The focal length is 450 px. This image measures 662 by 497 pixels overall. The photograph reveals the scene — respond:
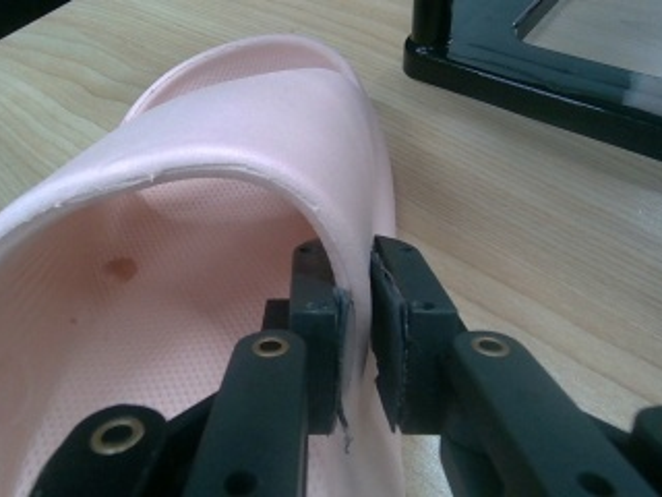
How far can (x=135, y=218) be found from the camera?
15.8 centimetres

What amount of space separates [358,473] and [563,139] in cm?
14.7

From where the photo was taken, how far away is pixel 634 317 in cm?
13.1

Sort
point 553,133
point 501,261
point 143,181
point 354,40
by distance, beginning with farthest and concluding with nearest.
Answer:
point 354,40 > point 553,133 > point 501,261 > point 143,181

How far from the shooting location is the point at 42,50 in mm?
270

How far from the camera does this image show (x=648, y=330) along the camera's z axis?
129 millimetres

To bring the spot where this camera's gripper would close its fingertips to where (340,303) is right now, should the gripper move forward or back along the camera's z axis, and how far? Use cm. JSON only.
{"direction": "back", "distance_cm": 3.3}

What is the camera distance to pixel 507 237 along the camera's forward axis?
0.152m

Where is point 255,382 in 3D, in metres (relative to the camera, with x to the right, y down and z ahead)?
(-0.010, 0.018, 0.061)

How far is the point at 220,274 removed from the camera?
0.153 m

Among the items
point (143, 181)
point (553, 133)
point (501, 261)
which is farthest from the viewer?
point (553, 133)

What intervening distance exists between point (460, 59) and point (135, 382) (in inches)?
6.91

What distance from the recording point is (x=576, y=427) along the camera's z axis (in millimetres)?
53

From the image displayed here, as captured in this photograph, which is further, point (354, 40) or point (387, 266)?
point (354, 40)

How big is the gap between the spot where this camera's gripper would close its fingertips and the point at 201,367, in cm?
5.7

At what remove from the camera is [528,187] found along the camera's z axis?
0.536 feet

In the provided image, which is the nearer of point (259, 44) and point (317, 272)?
point (317, 272)

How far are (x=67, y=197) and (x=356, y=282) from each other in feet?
0.170

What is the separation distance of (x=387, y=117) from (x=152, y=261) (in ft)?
0.374

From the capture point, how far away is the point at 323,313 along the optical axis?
7.4cm

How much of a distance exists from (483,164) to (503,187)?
0.013 meters

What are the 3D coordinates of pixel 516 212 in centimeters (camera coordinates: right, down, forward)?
(6.4, -1.3, 15.8)

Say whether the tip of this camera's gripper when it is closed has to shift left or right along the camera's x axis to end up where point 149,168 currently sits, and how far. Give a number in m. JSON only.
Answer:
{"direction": "left", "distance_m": 0.035}

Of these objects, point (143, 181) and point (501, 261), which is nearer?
point (143, 181)

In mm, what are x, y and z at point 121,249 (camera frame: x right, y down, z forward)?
(-73, 0, 153)

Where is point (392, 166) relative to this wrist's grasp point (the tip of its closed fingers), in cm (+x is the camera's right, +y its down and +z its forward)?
(1.9, -3.8, 6.5)

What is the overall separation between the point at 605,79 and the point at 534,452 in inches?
6.81
